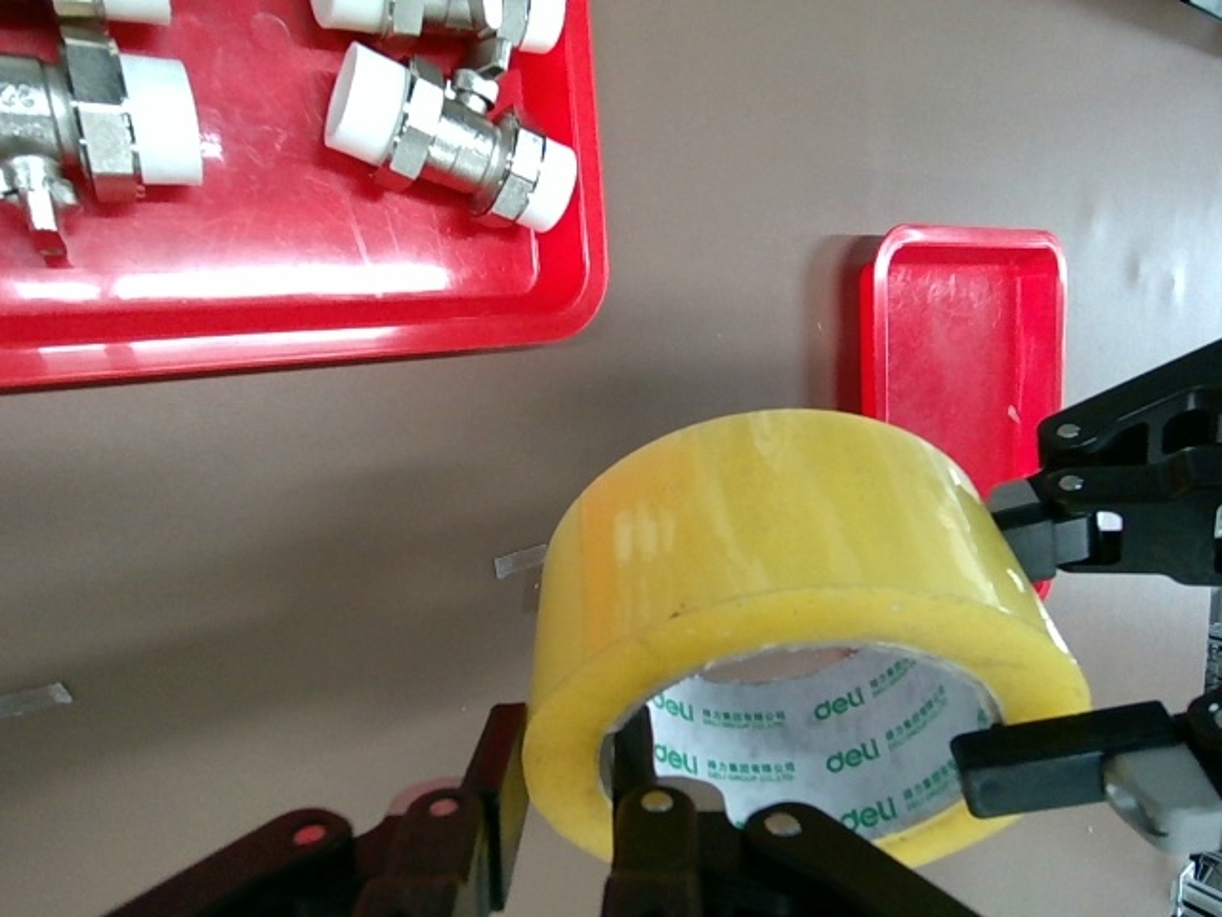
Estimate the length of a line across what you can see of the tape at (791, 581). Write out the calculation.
Physical size ~ 9.7 cm
Opposite edges: (539, 631), (1060, 641)
Apparent size = sqrt((1060 - 539)**2 + (641 - 631)**2) = 521 px
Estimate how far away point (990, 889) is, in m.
0.79
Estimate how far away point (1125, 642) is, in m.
0.92
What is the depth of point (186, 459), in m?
0.30
